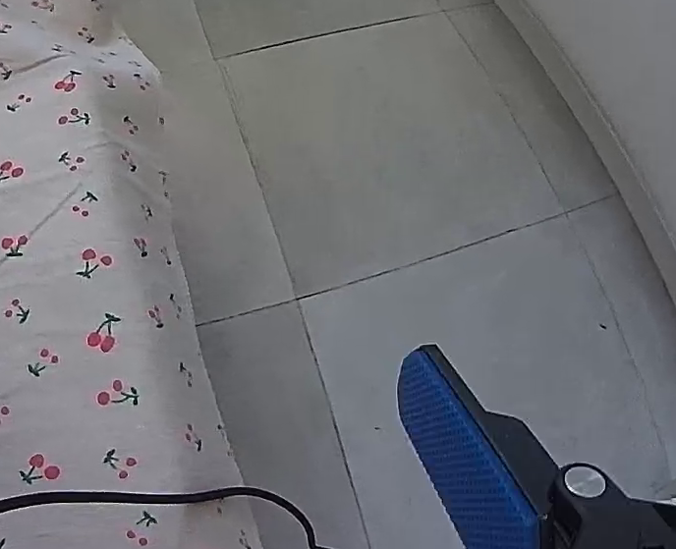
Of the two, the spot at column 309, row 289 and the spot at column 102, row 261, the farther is the spot at column 309, row 289.
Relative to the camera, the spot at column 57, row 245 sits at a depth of 25.9 centimetres.
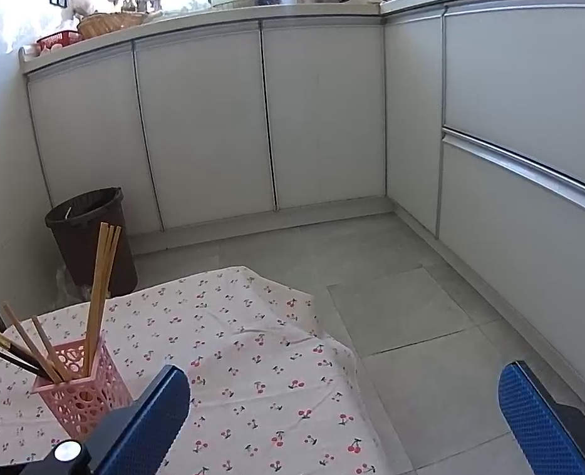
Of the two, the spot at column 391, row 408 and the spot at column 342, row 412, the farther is the spot at column 391, row 408.
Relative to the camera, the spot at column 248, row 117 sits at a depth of 118.7 centimetres.
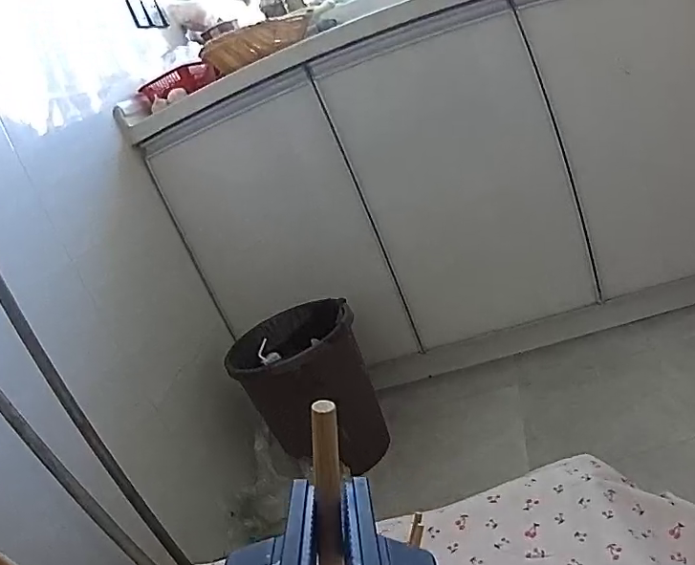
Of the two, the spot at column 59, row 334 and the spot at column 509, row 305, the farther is the spot at column 509, row 305.
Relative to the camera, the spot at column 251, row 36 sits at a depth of 115.9 centimetres.
